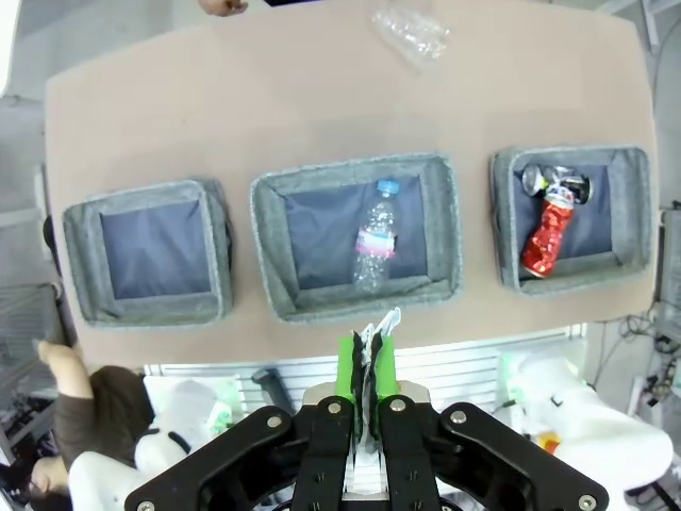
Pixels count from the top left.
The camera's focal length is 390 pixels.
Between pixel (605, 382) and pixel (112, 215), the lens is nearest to pixel (112, 215).
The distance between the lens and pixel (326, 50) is 0.55 m.
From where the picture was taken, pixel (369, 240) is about 0.56 m away.
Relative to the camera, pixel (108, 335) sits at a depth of 0.66 m.
